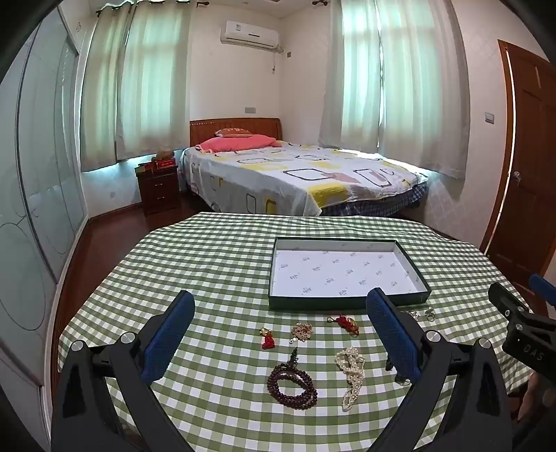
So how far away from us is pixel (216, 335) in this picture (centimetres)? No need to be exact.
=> 31 centimeters.
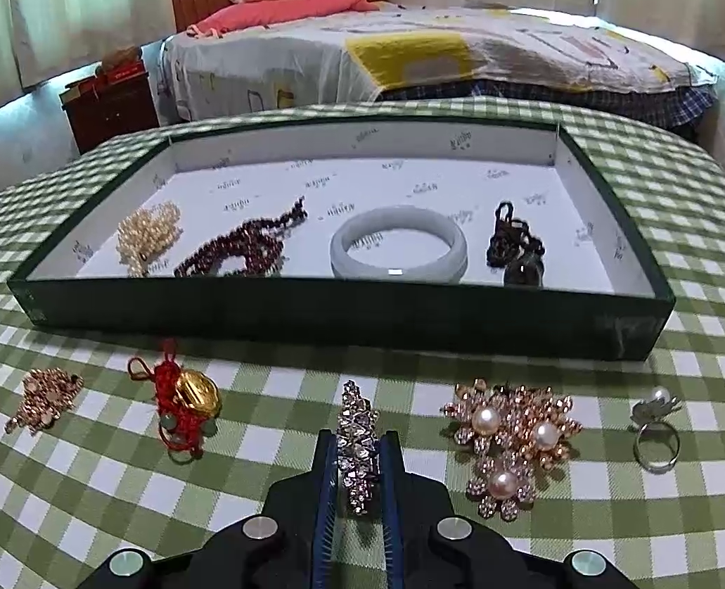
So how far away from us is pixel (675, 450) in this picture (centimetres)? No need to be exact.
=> 12 centimeters.
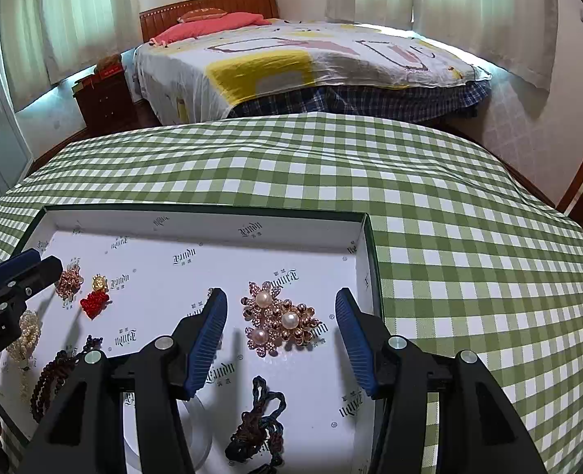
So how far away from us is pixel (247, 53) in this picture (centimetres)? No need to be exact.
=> 42 centimeters.
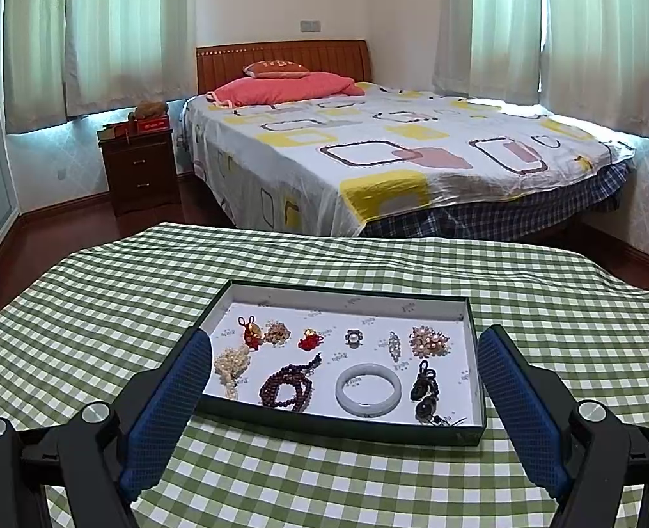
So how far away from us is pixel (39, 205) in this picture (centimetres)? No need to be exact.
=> 223 centimeters.
